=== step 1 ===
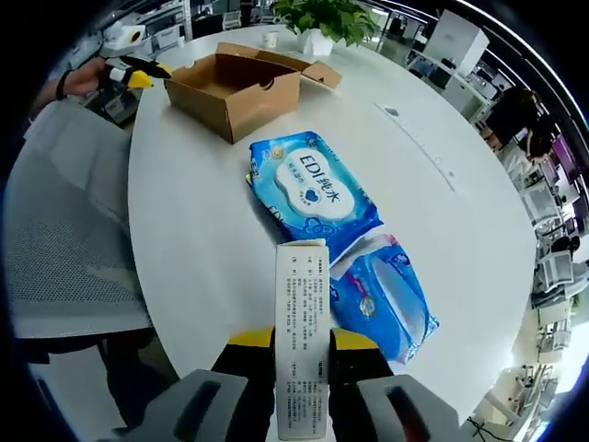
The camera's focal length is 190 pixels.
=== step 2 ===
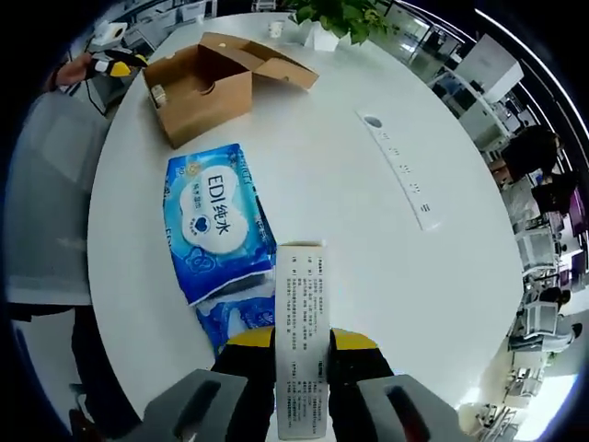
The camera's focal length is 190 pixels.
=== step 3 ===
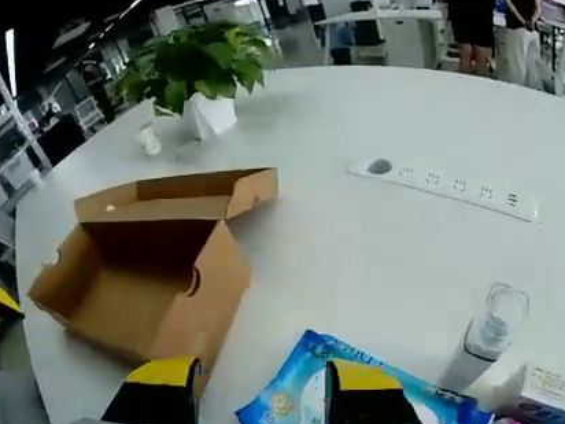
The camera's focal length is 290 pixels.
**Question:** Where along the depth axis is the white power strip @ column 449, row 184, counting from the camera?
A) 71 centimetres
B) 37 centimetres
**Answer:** B

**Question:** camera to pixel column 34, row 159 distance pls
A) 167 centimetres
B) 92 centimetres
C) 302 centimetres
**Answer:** A

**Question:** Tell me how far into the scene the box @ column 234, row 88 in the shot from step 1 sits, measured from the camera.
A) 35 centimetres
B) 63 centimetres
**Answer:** A

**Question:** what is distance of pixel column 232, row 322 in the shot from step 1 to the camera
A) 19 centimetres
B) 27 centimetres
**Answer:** A

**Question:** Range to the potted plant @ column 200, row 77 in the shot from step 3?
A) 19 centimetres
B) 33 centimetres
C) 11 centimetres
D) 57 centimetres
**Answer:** D

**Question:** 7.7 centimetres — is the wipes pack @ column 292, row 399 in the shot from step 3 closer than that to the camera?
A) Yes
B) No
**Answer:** B

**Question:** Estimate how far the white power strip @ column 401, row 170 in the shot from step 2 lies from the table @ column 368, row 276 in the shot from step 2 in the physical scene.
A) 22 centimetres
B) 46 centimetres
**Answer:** A

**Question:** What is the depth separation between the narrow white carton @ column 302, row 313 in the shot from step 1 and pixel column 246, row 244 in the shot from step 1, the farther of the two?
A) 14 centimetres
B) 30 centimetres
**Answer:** A

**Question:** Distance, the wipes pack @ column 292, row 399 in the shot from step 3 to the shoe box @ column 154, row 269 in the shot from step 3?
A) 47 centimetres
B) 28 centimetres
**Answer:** B

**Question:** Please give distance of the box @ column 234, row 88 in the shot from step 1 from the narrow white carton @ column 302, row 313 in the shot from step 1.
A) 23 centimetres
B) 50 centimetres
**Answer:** B

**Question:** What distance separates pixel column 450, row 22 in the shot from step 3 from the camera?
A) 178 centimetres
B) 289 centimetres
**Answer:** A

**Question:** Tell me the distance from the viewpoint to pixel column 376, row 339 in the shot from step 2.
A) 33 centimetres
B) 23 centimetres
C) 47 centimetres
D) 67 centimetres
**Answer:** B

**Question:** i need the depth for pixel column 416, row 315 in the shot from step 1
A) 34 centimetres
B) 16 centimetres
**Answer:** B

